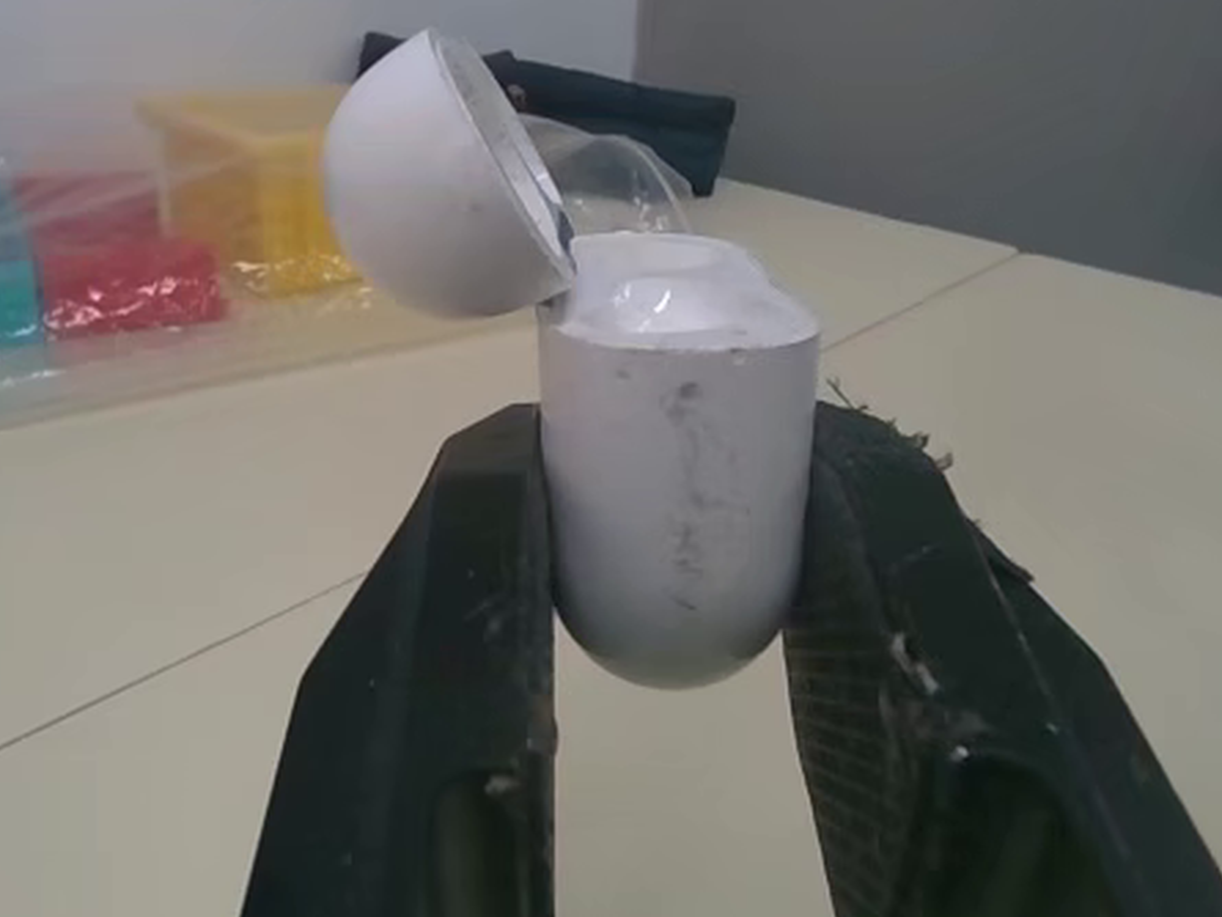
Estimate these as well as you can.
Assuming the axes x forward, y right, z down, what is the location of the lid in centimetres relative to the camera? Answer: (7.3, -0.9, -1.0)
